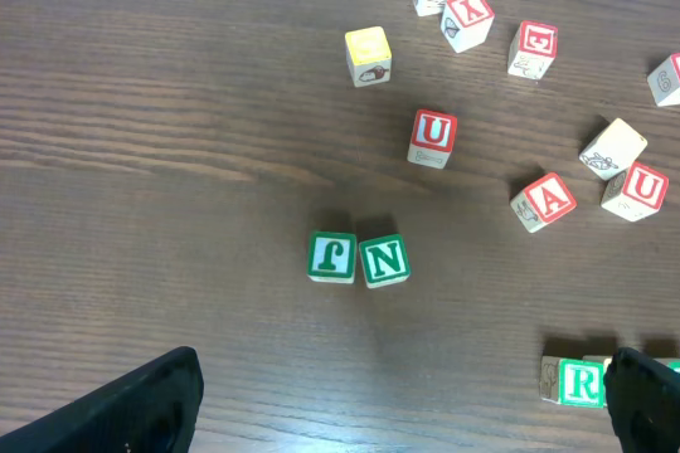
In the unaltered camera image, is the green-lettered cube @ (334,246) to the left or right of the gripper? left
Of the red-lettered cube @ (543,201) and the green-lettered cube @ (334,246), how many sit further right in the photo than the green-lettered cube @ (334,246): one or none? one
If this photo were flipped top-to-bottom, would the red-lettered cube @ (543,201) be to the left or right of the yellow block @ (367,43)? right
